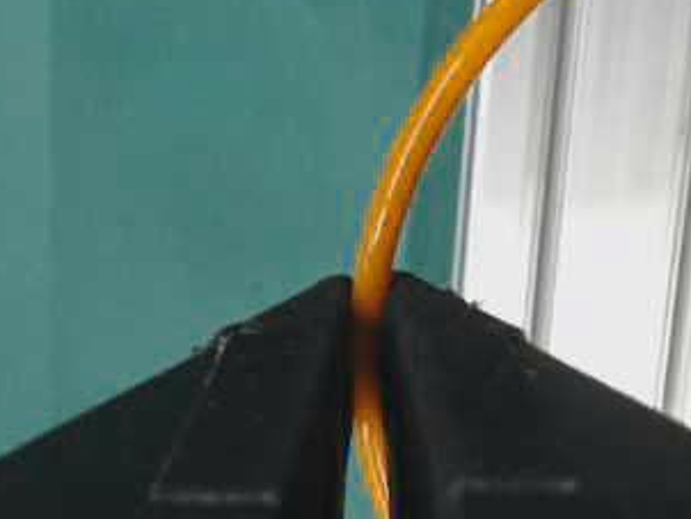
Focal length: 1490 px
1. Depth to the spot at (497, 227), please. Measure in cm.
31.0 centimeters
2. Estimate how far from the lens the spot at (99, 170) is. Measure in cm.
33.2 centimeters
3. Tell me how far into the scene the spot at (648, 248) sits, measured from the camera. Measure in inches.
12.3 inches
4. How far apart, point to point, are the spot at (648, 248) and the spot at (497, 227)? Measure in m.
0.032 meters
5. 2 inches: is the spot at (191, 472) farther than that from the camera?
yes
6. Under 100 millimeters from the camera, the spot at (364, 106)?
no
